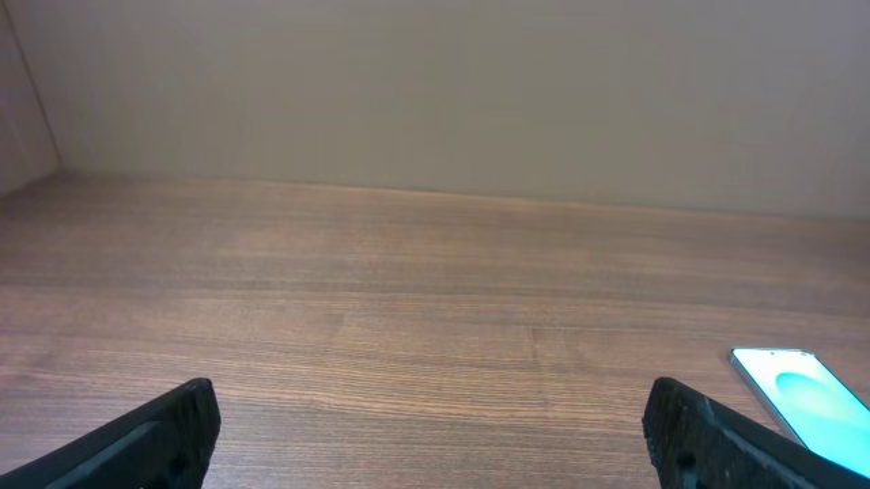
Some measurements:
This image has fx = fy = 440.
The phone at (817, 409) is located 360 millimetres from the end effector's fingertips.
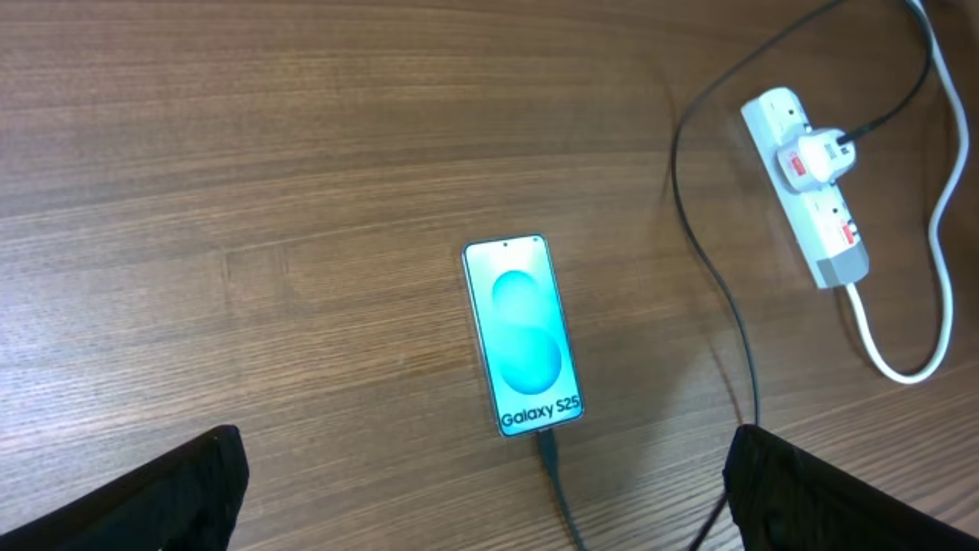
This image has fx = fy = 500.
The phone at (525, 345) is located 283 millimetres from the end effector's fingertips.
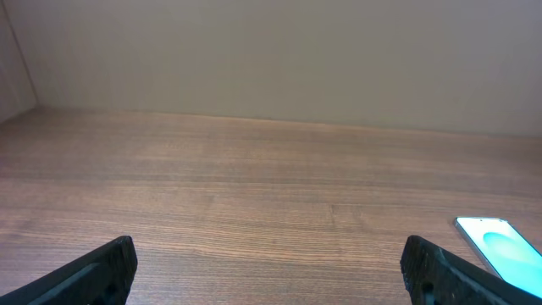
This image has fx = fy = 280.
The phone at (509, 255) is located 360 millimetres from the end effector's fingertips.
